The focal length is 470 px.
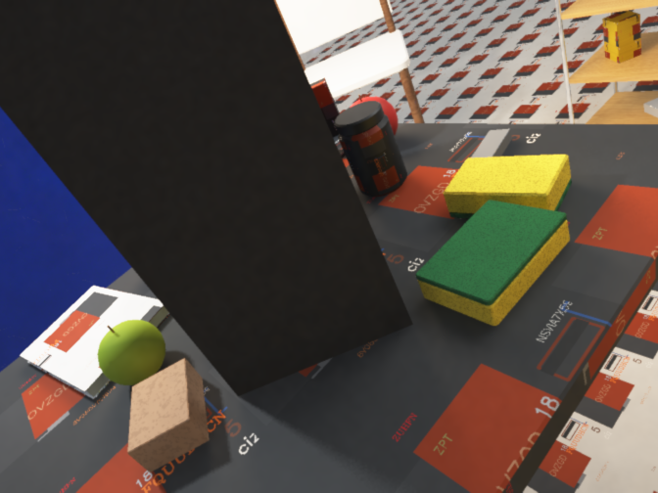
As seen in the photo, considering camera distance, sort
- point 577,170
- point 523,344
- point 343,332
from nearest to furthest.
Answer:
point 523,344 → point 343,332 → point 577,170

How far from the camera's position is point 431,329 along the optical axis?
39.4 centimetres

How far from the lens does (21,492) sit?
424 mm

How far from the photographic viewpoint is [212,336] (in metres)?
0.375

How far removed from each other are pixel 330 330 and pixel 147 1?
269 mm

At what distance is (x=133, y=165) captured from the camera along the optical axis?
11.41 inches

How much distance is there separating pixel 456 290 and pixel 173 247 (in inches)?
8.61

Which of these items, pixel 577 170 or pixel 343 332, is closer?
pixel 343 332

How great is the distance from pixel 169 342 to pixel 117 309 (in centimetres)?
12.3

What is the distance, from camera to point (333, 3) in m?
1.770

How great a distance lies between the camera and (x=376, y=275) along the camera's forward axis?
37.1cm

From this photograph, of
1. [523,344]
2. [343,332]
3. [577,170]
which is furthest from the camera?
[577,170]

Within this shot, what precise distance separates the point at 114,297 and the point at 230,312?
33.7 centimetres

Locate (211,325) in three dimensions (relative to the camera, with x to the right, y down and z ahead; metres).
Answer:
(-0.095, 0.063, 0.368)

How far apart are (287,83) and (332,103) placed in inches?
19.44

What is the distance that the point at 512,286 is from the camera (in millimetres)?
370

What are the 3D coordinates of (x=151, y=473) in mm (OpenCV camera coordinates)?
(-150, 193, 385)

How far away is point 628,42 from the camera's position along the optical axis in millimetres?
1436

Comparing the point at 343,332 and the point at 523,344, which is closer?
the point at 523,344

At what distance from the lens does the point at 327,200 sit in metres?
0.328

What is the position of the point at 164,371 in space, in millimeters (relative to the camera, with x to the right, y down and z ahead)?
(-154, 118, 429)

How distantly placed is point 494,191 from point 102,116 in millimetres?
341
